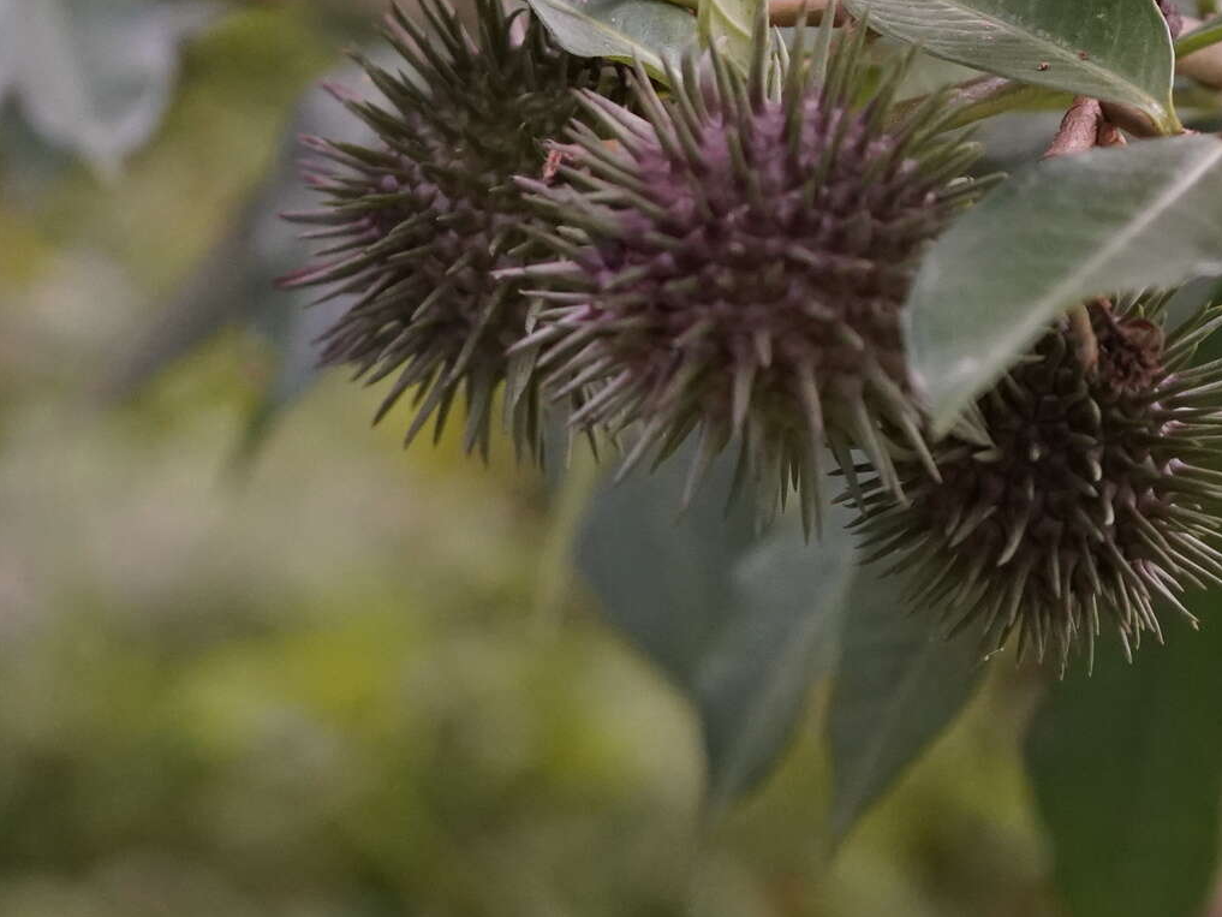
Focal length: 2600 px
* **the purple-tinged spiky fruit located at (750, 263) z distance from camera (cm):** 26.1
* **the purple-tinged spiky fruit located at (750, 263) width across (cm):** 4.8
